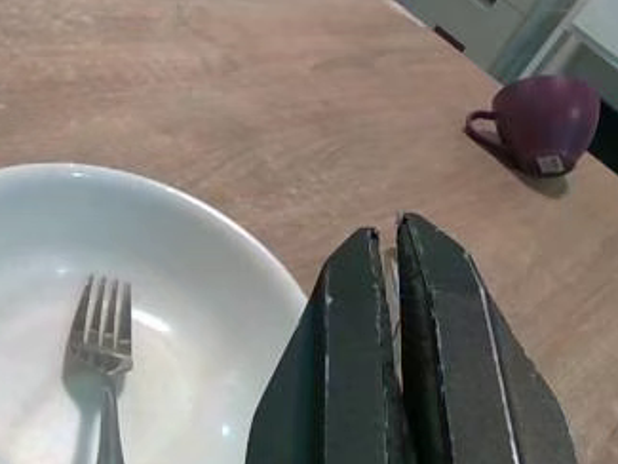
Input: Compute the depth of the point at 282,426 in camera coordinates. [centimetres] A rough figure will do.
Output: I'd estimate 8 cm.
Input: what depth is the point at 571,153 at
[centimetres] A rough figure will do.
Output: Roughly 65 cm from the viewpoint.
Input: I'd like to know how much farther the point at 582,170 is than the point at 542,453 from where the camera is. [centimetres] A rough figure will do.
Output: 67 cm behind.
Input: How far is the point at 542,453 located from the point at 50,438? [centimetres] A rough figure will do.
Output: roughly 22 cm
